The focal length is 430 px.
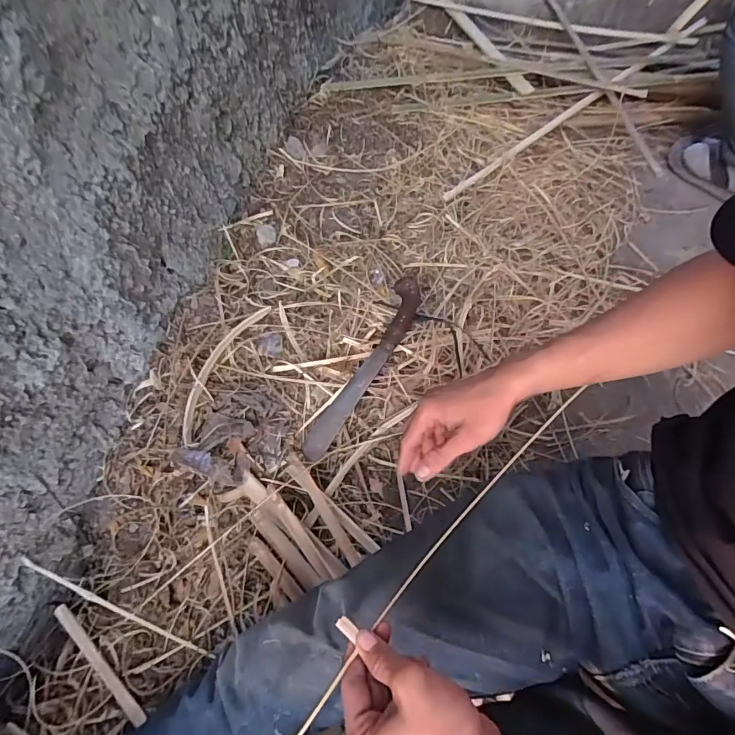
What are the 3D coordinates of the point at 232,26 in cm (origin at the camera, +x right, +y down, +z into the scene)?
(-30.3, -76.8, 97.4)

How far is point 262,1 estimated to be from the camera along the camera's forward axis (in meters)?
1.063

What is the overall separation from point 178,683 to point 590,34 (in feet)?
6.335

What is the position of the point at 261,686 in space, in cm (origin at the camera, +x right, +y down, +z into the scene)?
(-11.0, 33.1, 45.0)

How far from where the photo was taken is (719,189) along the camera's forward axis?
41.54 inches

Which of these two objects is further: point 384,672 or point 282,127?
point 282,127

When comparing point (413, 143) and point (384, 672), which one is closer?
point (384, 672)

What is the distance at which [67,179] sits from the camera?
65.4cm

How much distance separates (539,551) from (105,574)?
2.405 feet

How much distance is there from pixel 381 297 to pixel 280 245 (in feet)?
0.988

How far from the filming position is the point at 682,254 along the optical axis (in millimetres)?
971

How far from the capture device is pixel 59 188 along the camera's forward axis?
64.4 cm

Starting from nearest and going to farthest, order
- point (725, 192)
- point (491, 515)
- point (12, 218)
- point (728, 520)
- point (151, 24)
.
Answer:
point (728, 520), point (491, 515), point (12, 218), point (151, 24), point (725, 192)

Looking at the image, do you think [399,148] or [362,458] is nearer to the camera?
[362,458]

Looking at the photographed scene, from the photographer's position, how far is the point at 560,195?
1.072 meters

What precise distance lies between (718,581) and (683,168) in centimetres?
117.9

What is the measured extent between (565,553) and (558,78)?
133.1cm

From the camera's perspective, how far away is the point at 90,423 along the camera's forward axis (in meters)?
0.768

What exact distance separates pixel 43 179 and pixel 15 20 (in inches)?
7.26

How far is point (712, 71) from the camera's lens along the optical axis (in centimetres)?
118.9

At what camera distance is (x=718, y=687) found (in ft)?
0.998

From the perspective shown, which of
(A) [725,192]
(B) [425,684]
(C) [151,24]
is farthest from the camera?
(A) [725,192]

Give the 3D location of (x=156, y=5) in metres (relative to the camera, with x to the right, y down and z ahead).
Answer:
(-0.380, -0.652, 0.779)
